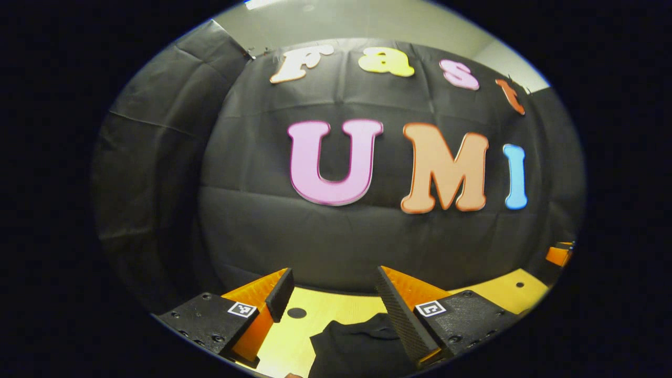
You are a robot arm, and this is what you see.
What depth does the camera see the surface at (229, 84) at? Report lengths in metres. Approximately 0.568 metres.
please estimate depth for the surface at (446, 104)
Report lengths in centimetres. Its depth is about 41.2 centimetres.
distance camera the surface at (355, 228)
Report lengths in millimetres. The surface at (355, 228) sits about 464 millimetres away.
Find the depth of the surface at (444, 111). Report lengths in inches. It's roughly 16.3 inches from the lens.
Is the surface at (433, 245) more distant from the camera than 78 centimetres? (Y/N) N
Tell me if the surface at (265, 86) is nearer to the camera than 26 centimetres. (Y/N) N
